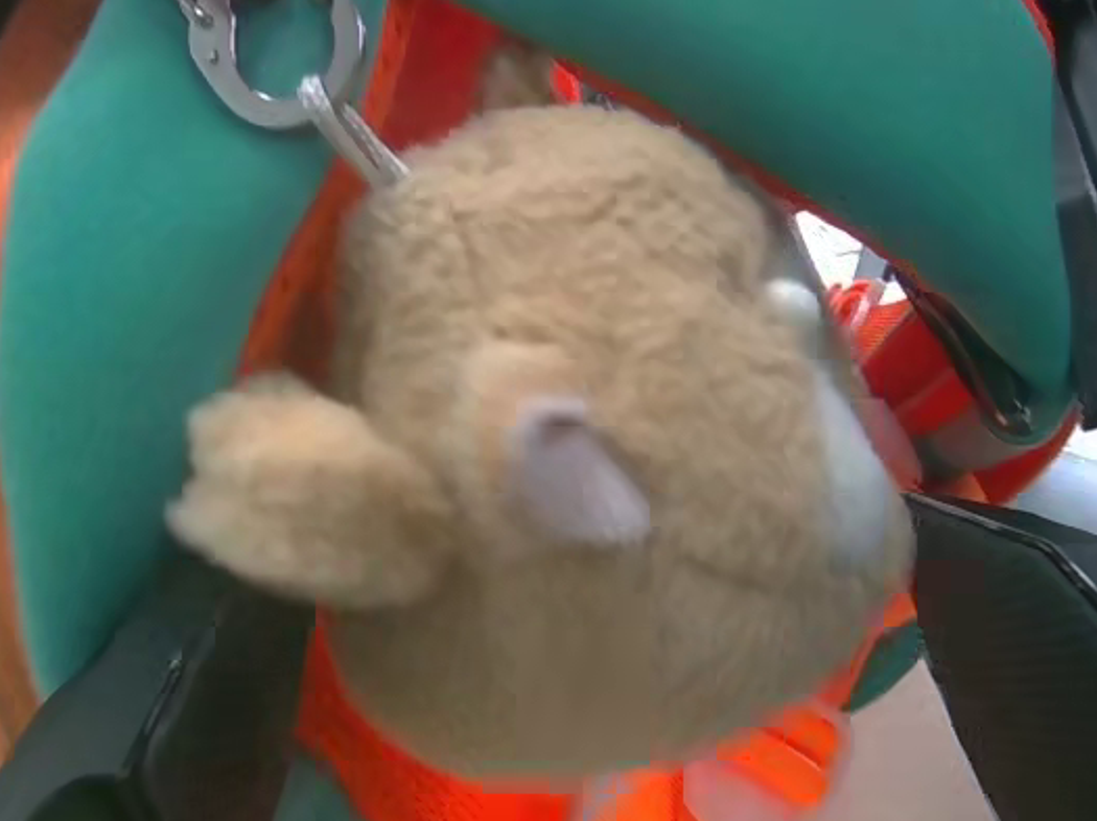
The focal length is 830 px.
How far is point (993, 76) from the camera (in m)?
0.090
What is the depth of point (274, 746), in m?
0.080
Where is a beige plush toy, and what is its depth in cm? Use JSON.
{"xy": [600, 439], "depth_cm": 7.1}
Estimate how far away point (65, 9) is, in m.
0.074
